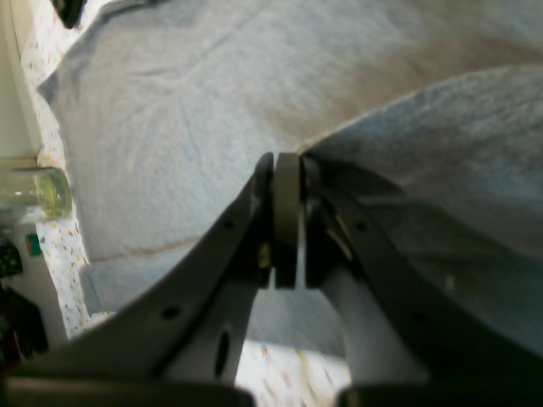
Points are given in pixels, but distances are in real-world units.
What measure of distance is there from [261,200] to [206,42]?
236 millimetres

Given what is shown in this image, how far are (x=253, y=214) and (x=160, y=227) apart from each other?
311mm

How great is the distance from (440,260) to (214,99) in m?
0.222

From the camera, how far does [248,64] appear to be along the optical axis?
24.6 centimetres

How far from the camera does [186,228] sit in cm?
33.6

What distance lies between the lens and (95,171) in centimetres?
47.4

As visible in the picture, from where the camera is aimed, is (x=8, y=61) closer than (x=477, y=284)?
No

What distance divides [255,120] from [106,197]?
0.310m

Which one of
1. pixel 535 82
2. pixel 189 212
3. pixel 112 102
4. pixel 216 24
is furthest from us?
pixel 112 102

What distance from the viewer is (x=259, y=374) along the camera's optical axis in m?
0.290

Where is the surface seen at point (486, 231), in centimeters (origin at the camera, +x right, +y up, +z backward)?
(10.2, -1.3, -13.9)

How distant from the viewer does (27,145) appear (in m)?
0.648

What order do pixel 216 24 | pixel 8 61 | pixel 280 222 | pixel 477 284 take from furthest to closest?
pixel 8 61 → pixel 216 24 → pixel 477 284 → pixel 280 222

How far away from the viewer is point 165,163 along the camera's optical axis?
344 mm

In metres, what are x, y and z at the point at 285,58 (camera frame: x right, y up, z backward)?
(0.011, 0.104, -0.222)

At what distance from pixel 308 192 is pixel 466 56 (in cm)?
12.4

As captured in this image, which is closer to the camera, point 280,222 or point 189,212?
point 280,222

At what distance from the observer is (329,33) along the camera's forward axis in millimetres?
197

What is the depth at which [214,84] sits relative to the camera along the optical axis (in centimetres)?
27.6

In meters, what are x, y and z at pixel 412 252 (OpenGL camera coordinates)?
(0.076, -0.026, -0.161)

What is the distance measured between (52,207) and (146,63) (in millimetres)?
371

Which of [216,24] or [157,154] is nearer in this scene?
[216,24]

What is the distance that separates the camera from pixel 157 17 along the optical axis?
0.319 m
